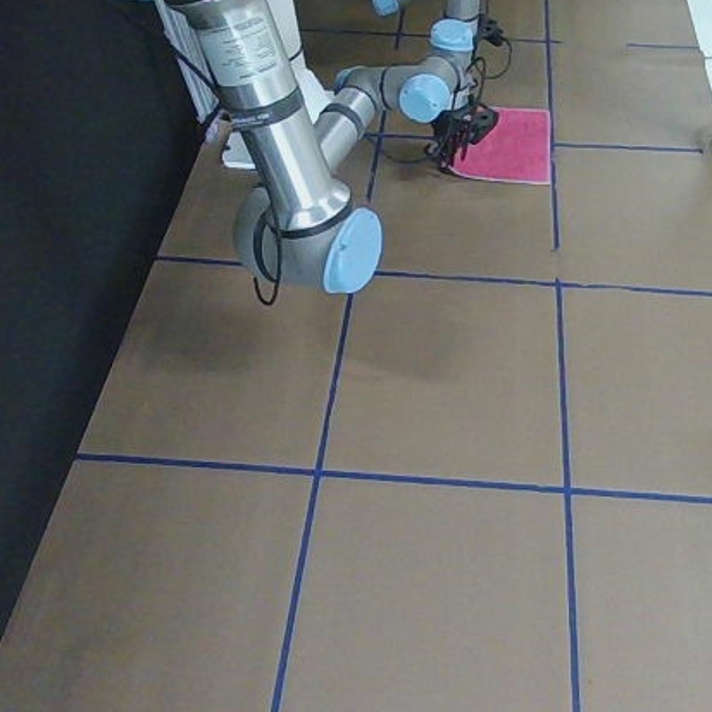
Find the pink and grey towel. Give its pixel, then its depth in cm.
(516, 147), 144.8 cm
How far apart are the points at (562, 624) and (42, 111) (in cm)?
111.5
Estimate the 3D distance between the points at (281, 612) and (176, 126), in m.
1.140
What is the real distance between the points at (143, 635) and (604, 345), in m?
0.857
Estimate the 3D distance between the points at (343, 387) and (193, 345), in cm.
29.1
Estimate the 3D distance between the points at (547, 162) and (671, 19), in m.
0.706
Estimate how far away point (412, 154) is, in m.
1.440
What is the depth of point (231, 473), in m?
1.020
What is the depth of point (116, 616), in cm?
90.4
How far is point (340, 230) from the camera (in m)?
0.813
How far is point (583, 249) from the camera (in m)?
1.288
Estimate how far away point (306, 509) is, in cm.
98.9
